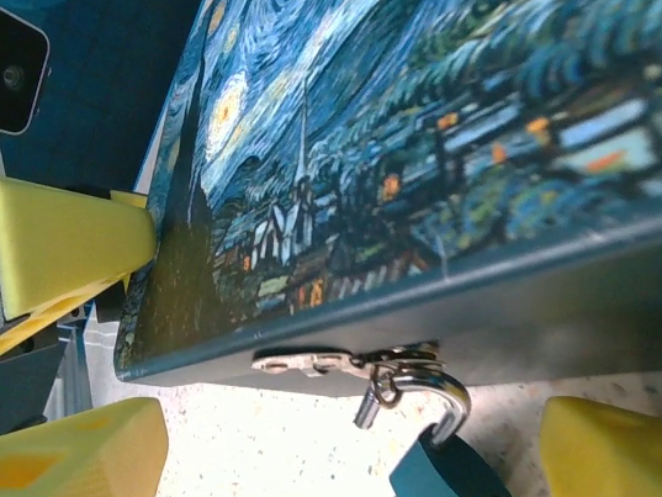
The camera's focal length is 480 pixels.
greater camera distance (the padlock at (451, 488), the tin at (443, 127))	padlock
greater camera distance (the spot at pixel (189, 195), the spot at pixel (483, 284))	spot at pixel (189, 195)
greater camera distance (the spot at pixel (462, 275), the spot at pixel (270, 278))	spot at pixel (270, 278)
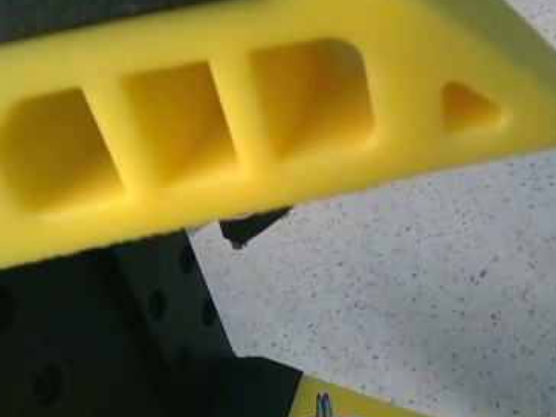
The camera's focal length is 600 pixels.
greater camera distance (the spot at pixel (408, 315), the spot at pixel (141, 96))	spot at pixel (408, 315)
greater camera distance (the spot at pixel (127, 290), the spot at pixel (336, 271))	spot at pixel (336, 271)
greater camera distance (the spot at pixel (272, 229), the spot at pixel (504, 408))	spot at pixel (272, 229)
